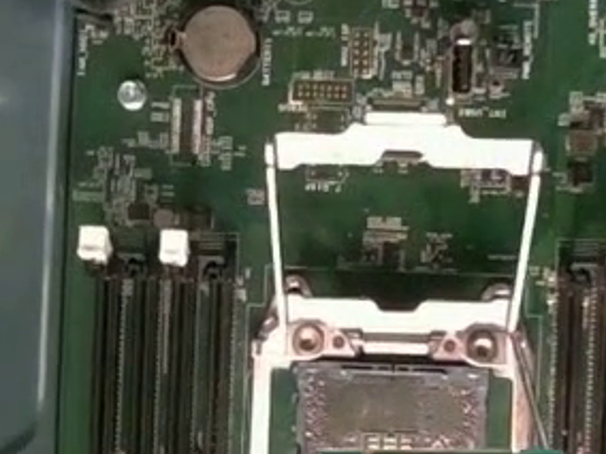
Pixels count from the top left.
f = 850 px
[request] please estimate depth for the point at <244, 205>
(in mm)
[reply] 234 millimetres from the camera.
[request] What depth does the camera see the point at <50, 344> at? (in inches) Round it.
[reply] About 9 inches from the camera.
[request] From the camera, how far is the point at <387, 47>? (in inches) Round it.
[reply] Close to 9 inches.
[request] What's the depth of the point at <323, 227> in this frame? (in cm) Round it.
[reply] It's roughly 23 centimetres from the lens.
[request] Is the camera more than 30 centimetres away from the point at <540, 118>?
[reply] no
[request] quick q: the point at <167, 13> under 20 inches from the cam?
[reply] yes
